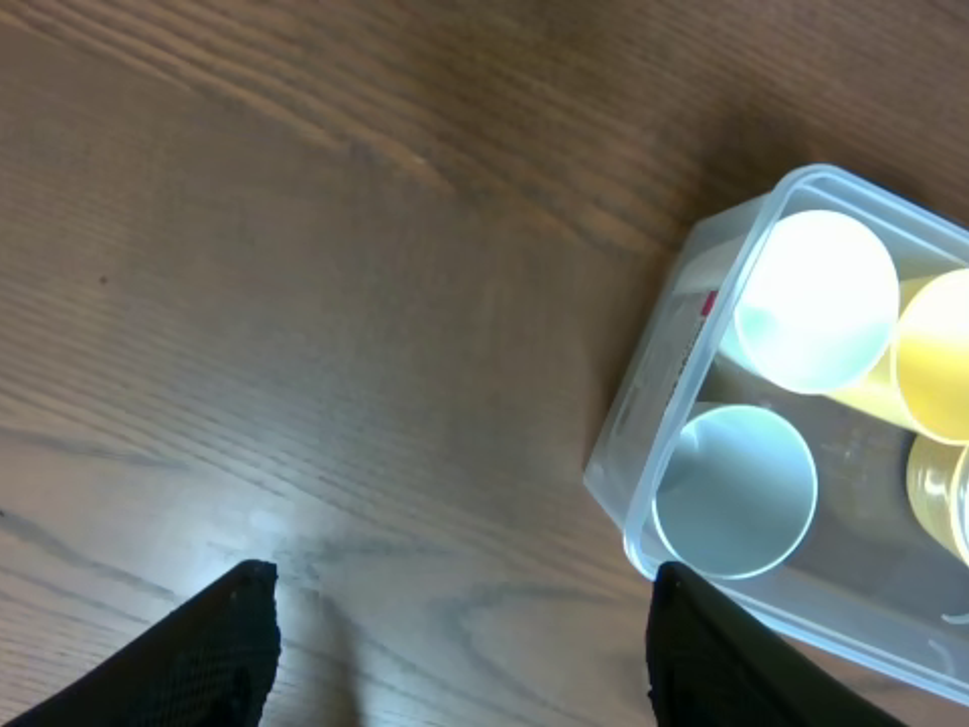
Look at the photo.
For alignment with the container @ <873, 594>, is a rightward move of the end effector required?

Yes

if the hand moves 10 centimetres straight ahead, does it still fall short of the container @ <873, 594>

Yes

